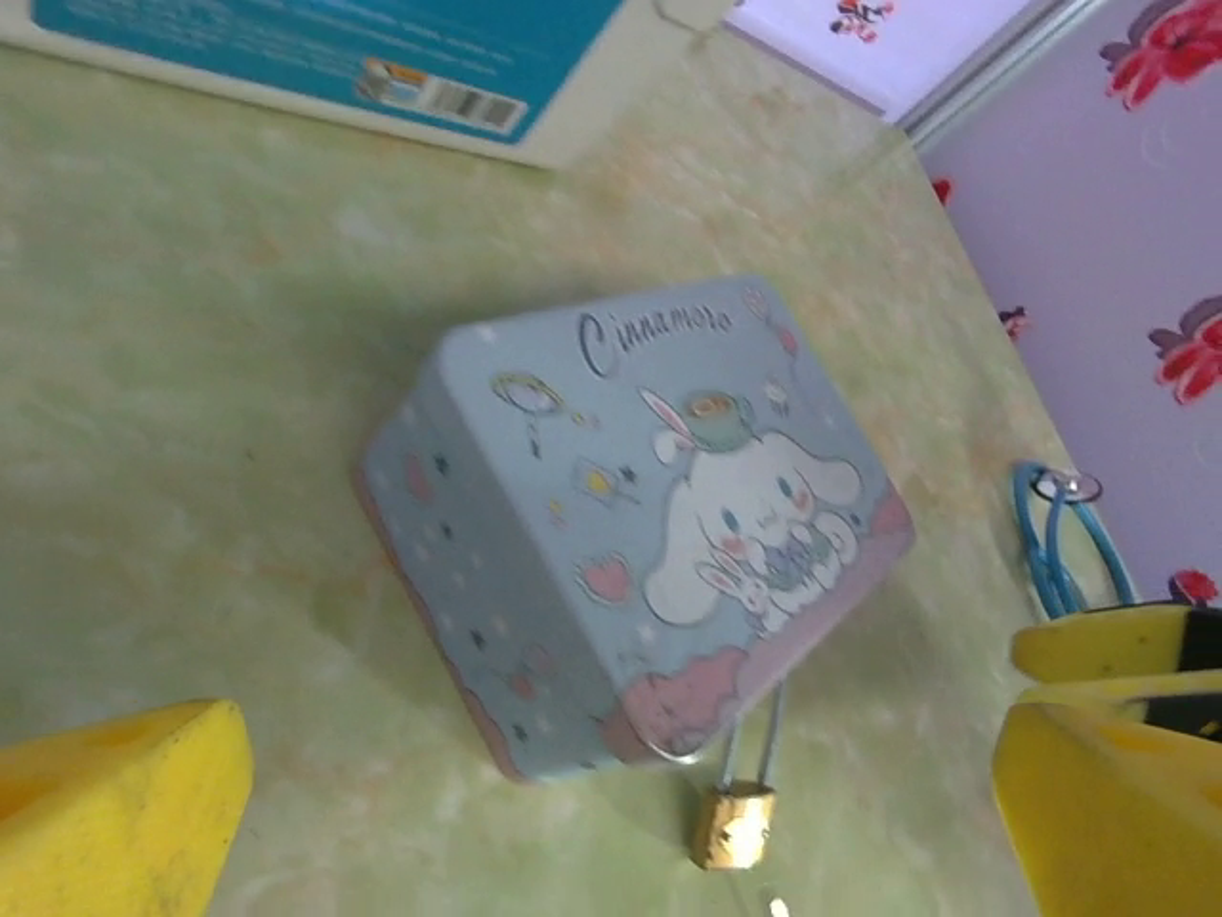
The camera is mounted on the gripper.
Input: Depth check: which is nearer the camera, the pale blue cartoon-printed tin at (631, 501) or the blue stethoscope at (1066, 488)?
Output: the pale blue cartoon-printed tin
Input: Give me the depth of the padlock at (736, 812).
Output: 0.256 meters
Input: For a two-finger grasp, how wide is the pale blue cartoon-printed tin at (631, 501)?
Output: 0.128 meters
